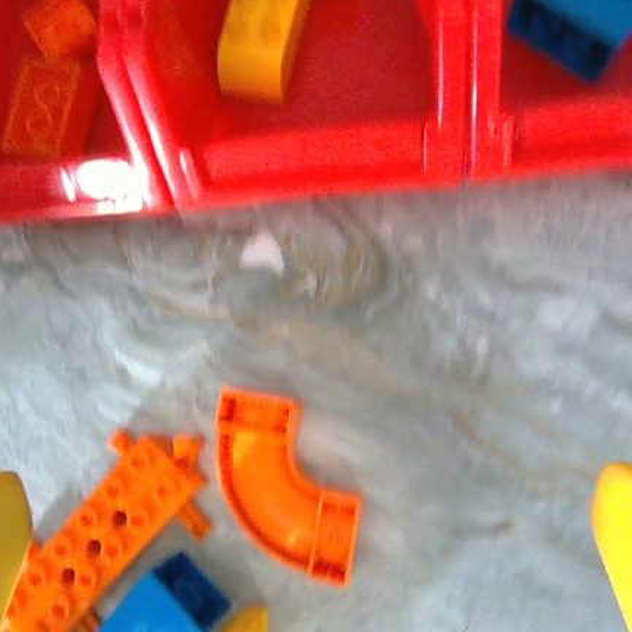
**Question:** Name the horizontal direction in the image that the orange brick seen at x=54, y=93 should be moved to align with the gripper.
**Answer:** Right.

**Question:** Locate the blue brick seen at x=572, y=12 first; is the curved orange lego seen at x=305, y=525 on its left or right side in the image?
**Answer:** Left.

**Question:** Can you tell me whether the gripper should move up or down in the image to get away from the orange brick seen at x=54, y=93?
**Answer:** Down.

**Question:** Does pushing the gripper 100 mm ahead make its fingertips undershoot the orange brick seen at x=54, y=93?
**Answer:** Yes.

